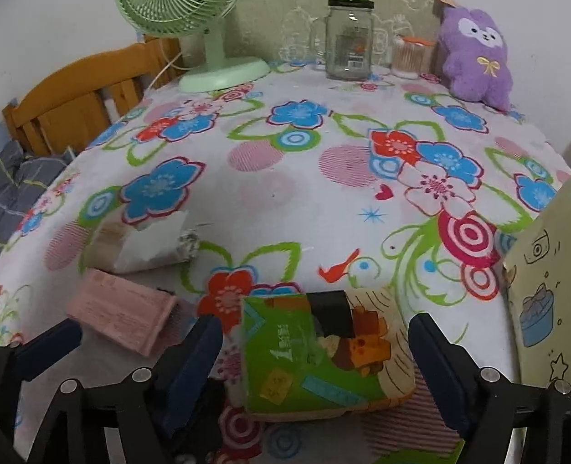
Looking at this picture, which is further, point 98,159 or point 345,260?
point 98,159

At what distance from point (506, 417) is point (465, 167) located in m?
0.24

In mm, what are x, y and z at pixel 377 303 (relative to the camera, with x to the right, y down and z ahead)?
(40, 32, 117)

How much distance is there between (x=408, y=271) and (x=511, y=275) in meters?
0.07

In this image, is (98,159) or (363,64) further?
(363,64)

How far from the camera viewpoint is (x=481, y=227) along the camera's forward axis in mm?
171

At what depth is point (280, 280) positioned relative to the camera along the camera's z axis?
15.9 centimetres

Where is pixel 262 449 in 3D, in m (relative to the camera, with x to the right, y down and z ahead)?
(-0.013, 0.096, 0.097)

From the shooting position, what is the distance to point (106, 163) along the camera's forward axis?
285 millimetres

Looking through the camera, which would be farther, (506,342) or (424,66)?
(424,66)

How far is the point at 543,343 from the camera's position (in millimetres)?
80

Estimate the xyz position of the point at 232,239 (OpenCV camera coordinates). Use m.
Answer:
(-0.035, 0.005, 0.184)

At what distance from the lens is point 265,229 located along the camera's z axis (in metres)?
0.19

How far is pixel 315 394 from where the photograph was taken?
93mm

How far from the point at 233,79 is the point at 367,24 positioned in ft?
0.76

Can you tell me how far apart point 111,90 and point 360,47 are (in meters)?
0.64

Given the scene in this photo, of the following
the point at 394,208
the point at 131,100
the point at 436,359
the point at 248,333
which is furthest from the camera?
the point at 131,100

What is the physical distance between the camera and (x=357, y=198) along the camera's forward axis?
20.0 centimetres

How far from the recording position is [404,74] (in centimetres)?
41.8

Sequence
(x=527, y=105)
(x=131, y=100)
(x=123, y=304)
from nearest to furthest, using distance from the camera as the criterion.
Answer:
(x=123, y=304), (x=527, y=105), (x=131, y=100)

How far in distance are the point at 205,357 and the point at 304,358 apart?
3.8cm

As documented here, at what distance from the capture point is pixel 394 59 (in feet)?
1.35

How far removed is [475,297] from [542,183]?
200 millimetres
